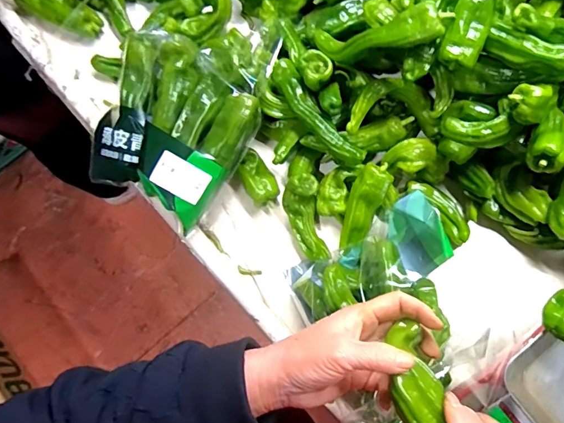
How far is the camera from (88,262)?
150.4 cm

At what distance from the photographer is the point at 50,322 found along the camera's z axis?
1.491m

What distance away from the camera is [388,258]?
46.1 cm

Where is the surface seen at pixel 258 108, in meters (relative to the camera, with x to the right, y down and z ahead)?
(-0.023, -0.126, 0.551)

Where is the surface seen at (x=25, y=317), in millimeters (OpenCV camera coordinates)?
(-788, 348, 1494)

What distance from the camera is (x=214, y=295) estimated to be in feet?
4.450

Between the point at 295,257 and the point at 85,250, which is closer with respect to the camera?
the point at 295,257

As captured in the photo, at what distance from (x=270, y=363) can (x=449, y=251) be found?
0.832ft

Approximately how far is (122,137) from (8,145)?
1.185m

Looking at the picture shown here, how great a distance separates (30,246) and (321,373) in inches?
58.51

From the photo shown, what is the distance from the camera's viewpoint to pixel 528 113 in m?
0.411

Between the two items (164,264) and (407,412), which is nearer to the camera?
(407,412)

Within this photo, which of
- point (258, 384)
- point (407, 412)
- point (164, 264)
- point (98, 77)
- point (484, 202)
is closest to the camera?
point (407, 412)

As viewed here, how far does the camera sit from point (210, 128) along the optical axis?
55.1 cm

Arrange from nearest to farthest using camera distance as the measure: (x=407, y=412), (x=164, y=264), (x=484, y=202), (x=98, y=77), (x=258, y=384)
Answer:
(x=407, y=412), (x=258, y=384), (x=484, y=202), (x=98, y=77), (x=164, y=264)

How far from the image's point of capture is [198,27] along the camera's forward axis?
0.632 meters

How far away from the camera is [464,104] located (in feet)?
1.573

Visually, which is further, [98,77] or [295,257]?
[98,77]

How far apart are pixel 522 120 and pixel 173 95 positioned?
40.9cm

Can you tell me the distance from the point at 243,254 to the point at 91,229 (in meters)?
1.102

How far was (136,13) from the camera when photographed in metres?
0.719

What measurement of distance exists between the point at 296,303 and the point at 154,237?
3.351 ft

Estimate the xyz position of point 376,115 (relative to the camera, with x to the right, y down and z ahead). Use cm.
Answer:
(12.7, -12.4, 54.4)
